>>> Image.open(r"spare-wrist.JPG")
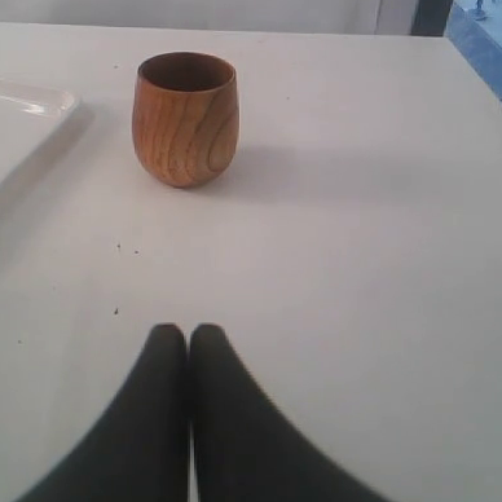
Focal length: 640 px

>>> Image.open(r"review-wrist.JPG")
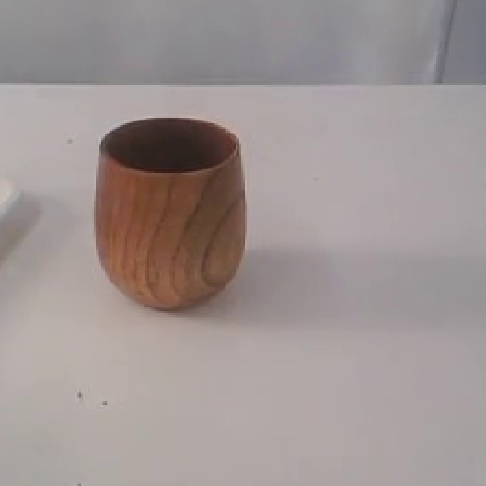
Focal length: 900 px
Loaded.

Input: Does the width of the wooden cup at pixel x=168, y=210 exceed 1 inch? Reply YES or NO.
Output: YES
